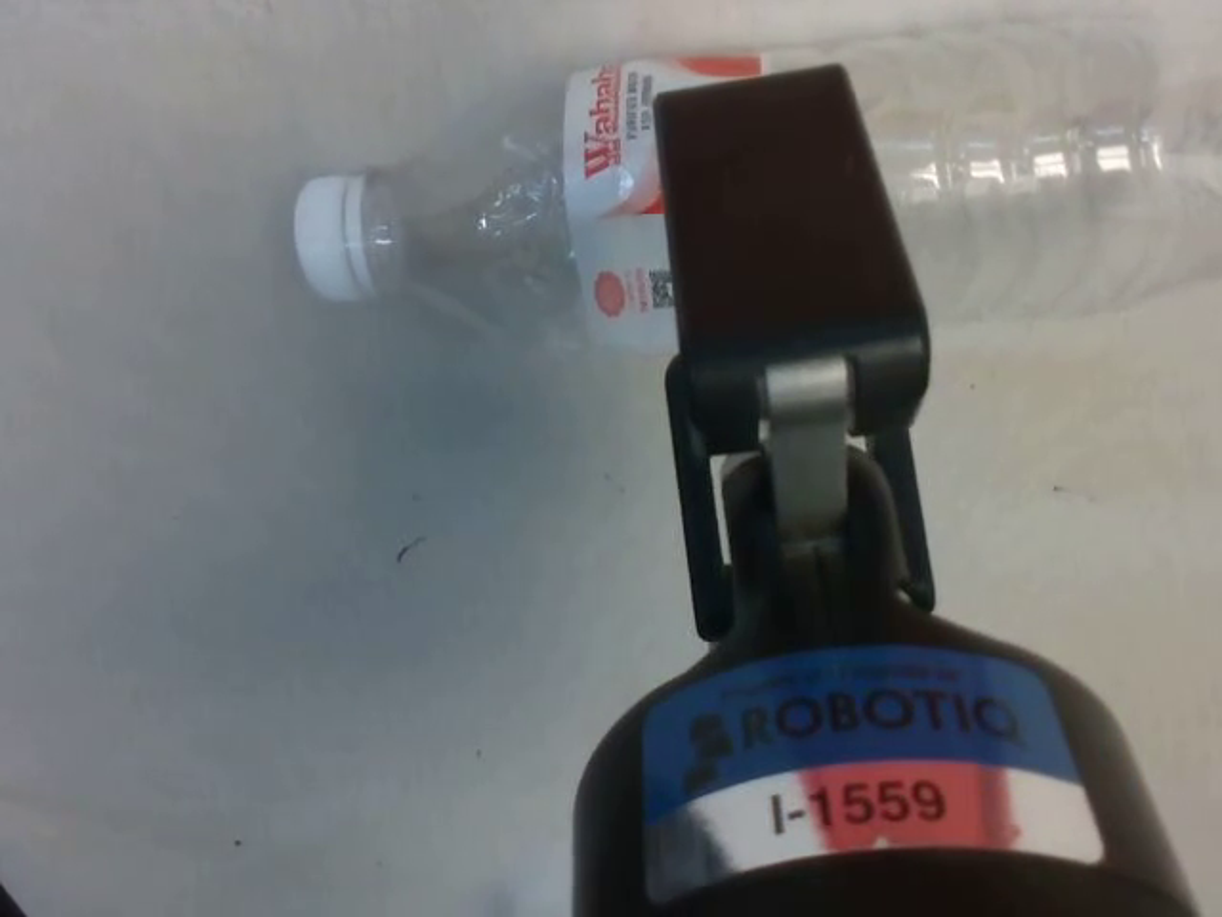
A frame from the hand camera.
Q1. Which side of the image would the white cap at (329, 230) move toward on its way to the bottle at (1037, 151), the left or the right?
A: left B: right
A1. B: right

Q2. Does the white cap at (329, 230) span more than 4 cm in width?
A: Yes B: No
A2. B: No

